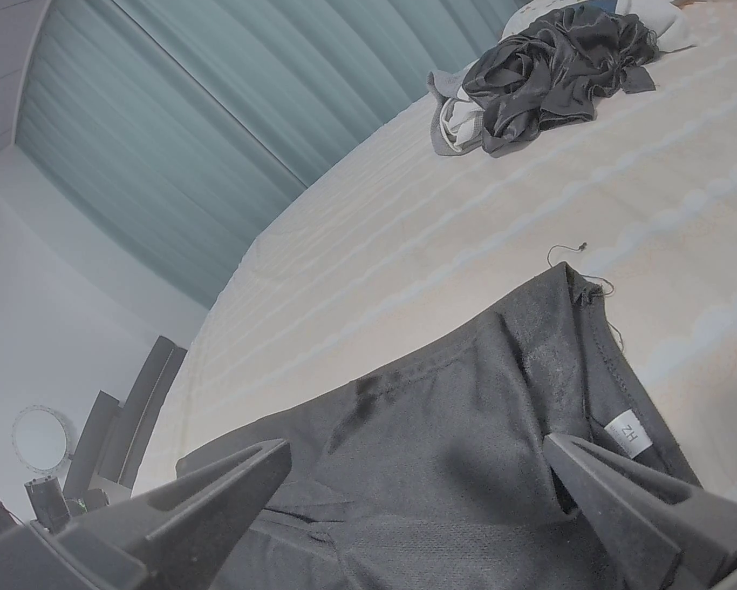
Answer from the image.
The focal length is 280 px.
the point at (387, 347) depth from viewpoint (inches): 9.4
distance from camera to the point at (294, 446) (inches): 8.9
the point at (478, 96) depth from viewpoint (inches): 11.8
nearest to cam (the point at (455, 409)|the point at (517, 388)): point at (517, 388)
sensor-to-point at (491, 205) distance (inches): 10.0
